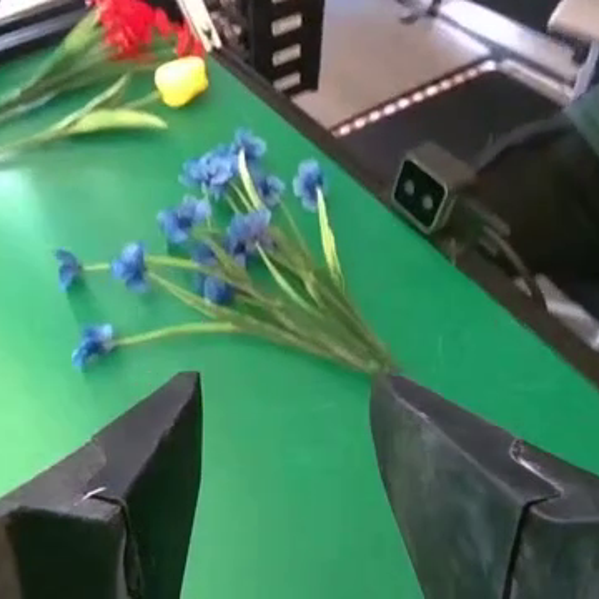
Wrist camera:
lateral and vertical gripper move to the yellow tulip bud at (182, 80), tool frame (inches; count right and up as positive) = -2.4, 3.2
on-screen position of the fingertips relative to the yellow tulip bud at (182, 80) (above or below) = below
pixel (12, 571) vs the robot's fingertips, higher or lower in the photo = lower
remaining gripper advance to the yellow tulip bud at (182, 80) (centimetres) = 43.6
